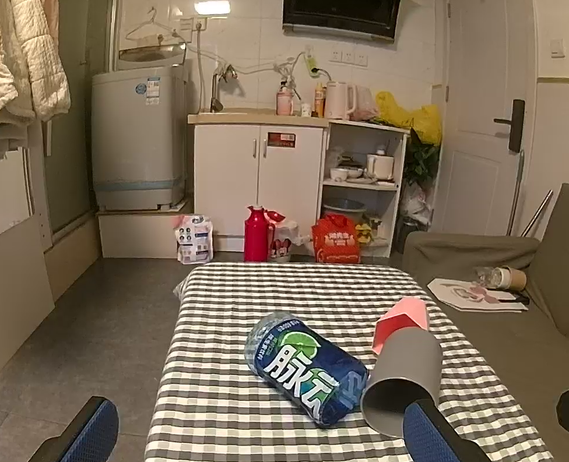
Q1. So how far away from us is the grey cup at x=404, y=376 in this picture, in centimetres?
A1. The range from the camera to the grey cup at x=404, y=376 is 26.9 centimetres.

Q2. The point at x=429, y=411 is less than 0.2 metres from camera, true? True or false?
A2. true

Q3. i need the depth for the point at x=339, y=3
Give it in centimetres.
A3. The camera is separated from the point at x=339, y=3 by 195.7 centimetres.

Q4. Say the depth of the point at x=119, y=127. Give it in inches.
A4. Measured from the camera, the point at x=119, y=127 is 67.6 inches away.

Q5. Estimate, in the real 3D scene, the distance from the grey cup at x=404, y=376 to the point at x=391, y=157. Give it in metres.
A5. The actual distance between the grey cup at x=404, y=376 and the point at x=391, y=157 is close to 2.043 metres.

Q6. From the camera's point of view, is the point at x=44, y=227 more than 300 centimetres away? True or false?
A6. false

